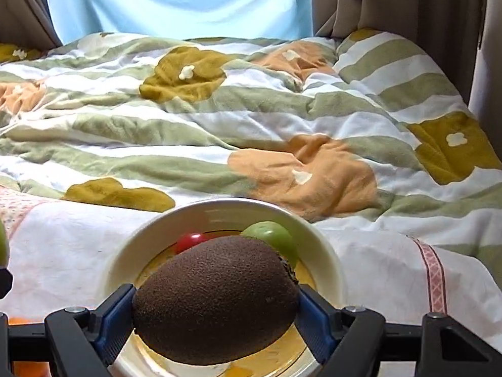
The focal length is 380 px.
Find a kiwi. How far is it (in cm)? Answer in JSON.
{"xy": [222, 300], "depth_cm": 11.6}
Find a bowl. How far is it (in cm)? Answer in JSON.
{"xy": [286, 362], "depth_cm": 26.0}
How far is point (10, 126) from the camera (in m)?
0.956
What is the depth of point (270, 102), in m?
0.798
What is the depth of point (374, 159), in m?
0.668
